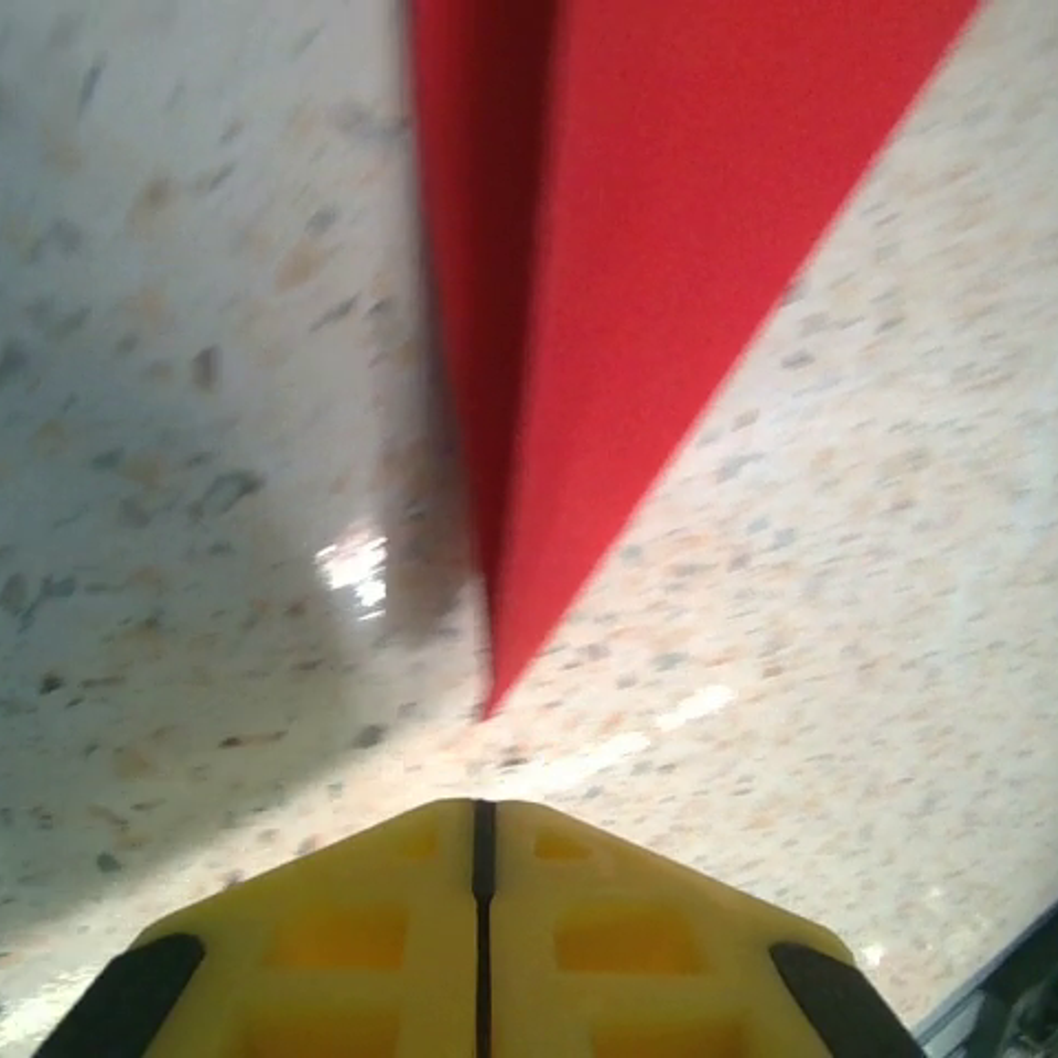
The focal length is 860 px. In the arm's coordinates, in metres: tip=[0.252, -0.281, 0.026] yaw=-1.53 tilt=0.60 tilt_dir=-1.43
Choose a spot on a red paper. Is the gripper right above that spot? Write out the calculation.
Red paper: pixel (638, 166)
Going straight down, the gripper lands at: (405, 755)
Offset right in the image ≈ 0.032 m
Offset up in the image ≈ 0.068 m
Image right, in the arm's axes = (cos(yaw), sin(yaw)) = (cos(-1.53), sin(-1.53)) = (0.041, -0.999)
Image up, in the arm's axes = (-sin(yaw), cos(yaw)) = (0.999, 0.041)
Move = offset right · image right + offset up · image up = 0.032 · (0.041, -0.999) + 0.068 · (0.999, 0.041) = (0.069, -0.029) m
Target = tip + move = (0.252, -0.281) + (0.069, -0.029) = (0.321, -0.310) m
Distance to move = √(0.069² + (-0.029)²) = 0.075 m
Lined up (within 0.02 m)? 0.075 ≥ 0.02, so no
